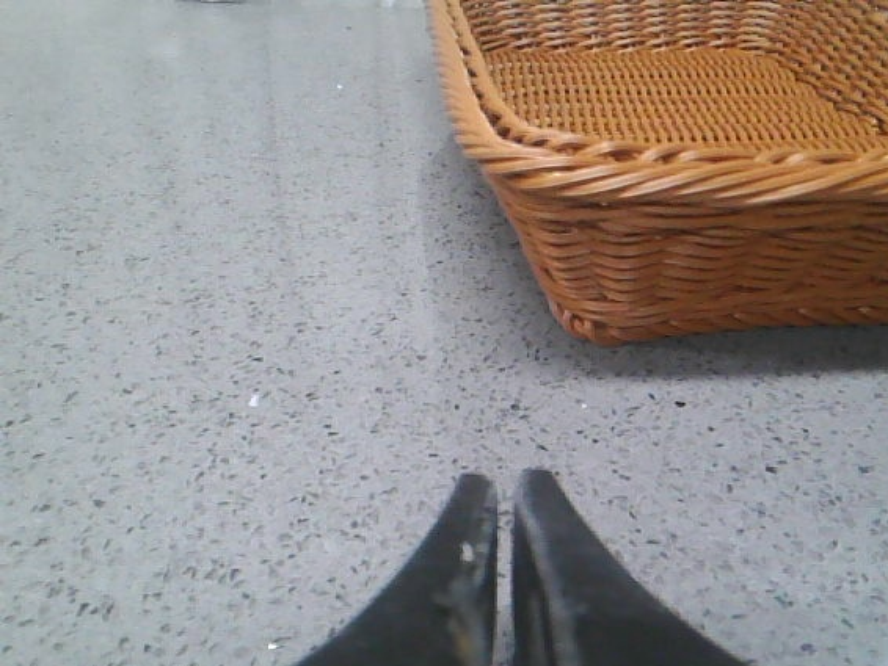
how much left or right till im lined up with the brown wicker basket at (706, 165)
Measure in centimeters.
Right: 4.6cm
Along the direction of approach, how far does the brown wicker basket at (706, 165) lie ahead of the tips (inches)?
3.0in
